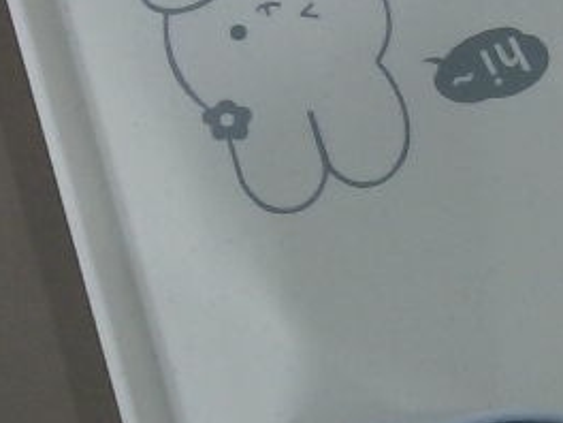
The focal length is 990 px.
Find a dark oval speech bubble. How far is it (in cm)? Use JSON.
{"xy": [493, 65], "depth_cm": 23.3}
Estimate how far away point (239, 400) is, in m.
0.21
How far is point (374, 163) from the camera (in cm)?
22.6
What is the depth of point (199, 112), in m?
0.23
